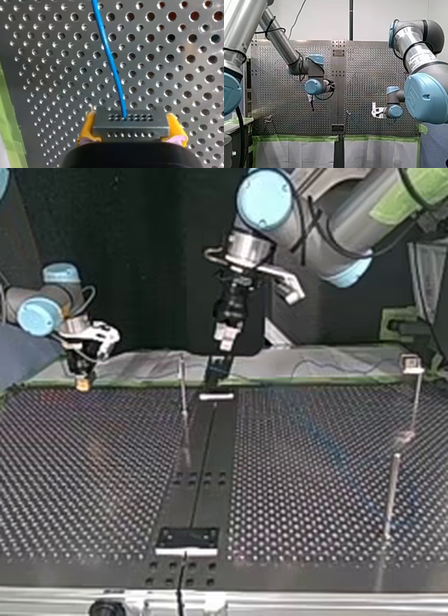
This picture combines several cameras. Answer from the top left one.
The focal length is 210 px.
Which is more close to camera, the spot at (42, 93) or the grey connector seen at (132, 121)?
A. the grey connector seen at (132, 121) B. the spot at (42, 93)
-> A
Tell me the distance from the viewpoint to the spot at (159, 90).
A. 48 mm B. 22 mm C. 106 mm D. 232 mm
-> D
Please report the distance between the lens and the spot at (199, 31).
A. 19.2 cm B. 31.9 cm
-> A
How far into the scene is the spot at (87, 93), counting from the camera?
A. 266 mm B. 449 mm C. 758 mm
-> A
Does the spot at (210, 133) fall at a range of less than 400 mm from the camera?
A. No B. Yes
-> B
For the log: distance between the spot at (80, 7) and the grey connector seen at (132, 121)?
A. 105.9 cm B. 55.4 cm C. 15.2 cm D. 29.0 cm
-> C
